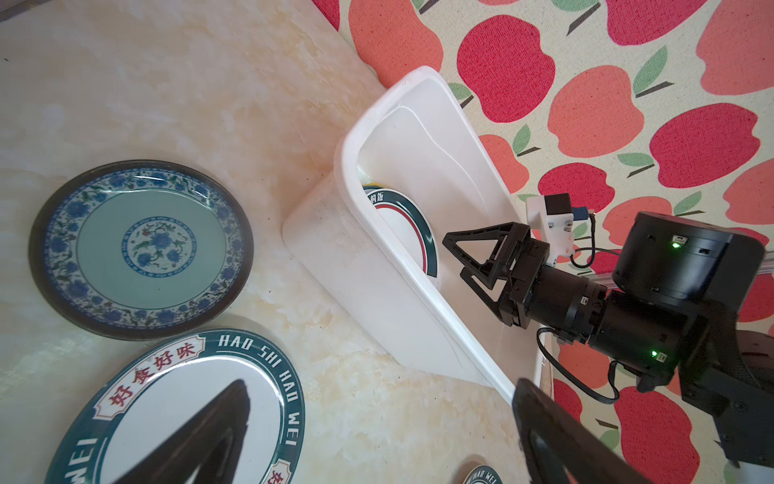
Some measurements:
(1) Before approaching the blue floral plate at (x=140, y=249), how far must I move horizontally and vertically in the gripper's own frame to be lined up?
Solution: left by 8.4 inches / down by 1.2 inches
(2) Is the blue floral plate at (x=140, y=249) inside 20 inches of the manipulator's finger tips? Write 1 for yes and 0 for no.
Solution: 1
